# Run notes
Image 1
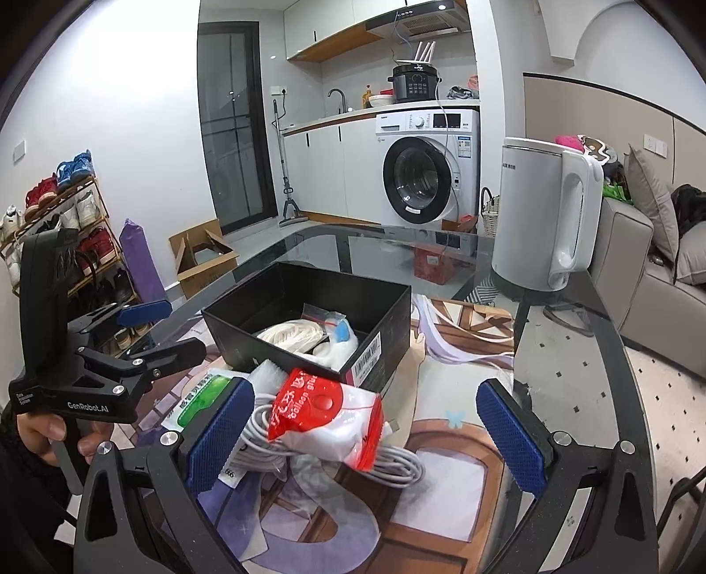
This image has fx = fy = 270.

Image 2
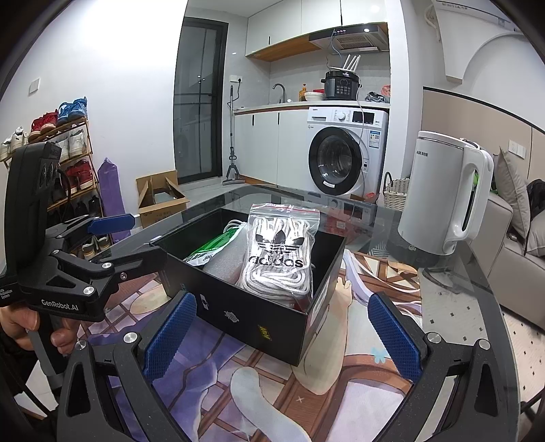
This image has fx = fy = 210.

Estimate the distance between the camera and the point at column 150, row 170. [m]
1.273 metres
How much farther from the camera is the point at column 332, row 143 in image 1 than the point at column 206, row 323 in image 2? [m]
1.554 metres
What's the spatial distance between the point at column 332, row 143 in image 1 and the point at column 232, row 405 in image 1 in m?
2.087 metres
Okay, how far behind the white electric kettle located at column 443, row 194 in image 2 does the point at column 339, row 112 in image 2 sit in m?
0.933 metres
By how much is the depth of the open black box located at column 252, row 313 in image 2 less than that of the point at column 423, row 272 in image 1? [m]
0.288 metres
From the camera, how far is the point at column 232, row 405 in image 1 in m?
0.085 metres
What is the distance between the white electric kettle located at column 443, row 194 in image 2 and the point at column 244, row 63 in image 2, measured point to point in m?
2.750 metres
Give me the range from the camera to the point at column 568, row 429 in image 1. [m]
0.174 metres
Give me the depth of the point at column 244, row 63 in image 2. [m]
1.913 metres
